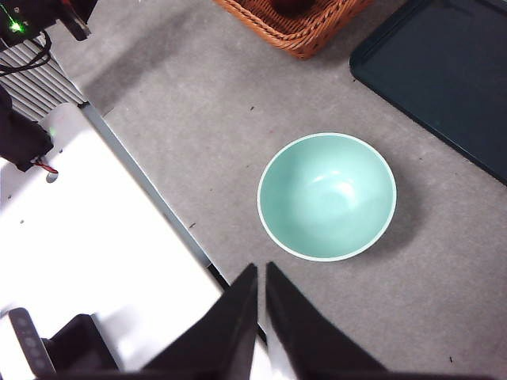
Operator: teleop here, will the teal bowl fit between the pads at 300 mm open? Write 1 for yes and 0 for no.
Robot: 1
